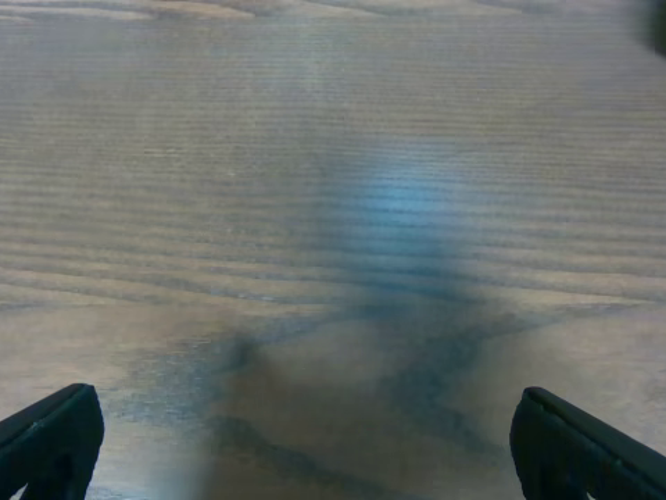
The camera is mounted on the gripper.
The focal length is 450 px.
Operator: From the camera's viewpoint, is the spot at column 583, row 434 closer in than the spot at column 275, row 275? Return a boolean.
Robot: true
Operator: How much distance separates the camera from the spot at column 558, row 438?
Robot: ~82 millimetres
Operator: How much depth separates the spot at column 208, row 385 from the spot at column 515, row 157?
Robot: ~53 millimetres
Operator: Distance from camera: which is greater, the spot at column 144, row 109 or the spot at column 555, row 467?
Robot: the spot at column 144, row 109
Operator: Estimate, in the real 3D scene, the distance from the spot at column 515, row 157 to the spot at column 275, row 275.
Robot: ~130 millimetres
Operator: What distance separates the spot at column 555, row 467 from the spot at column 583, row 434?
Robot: ~12 millimetres
